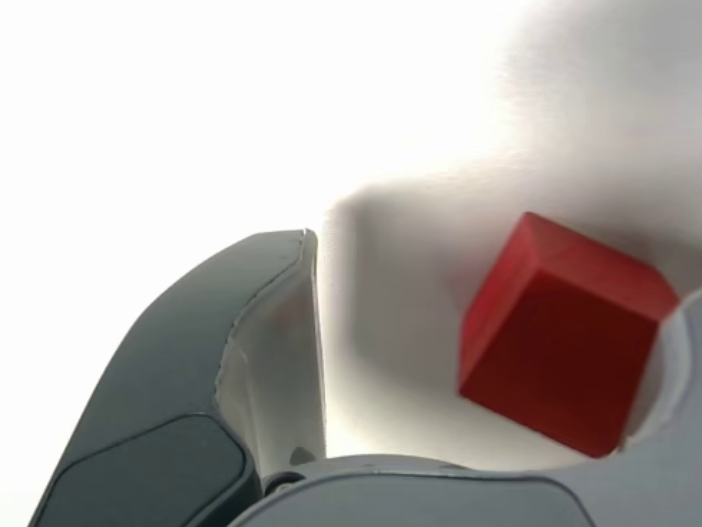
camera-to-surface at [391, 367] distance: 19 centimetres
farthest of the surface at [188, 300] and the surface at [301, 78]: the surface at [301, 78]
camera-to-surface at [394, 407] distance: 20 centimetres
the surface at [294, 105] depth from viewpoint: 16 centimetres
